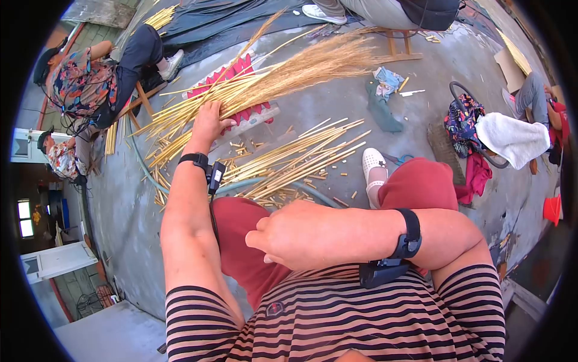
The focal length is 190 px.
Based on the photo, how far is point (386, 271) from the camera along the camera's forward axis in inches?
7.22

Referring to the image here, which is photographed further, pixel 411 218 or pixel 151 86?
pixel 151 86

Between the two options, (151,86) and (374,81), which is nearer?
(374,81)

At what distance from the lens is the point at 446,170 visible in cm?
23.3

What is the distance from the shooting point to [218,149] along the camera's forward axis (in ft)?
2.580

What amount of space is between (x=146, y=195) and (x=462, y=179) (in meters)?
1.600

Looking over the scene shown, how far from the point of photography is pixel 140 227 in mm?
900

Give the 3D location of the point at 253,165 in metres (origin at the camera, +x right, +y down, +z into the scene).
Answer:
(-0.163, -0.063, 0.747)

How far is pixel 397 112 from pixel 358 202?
0.424 meters

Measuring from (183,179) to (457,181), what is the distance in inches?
33.45

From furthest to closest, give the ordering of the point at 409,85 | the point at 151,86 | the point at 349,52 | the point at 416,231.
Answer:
the point at 151,86
the point at 409,85
the point at 349,52
the point at 416,231

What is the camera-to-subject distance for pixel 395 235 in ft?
0.541

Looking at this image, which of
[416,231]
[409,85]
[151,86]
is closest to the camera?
[416,231]

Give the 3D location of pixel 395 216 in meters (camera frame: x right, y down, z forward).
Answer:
(0.112, 0.039, 0.178)

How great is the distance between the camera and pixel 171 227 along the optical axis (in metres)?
0.232

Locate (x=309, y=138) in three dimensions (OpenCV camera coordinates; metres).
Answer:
(0.062, -0.165, 0.708)

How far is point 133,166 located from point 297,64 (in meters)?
1.251

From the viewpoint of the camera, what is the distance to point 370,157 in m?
0.650

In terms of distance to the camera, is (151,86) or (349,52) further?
(151,86)

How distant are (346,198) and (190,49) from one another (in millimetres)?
1311

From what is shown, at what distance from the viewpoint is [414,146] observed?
25.92 inches

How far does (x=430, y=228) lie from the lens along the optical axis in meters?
0.168

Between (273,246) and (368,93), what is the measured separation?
734mm
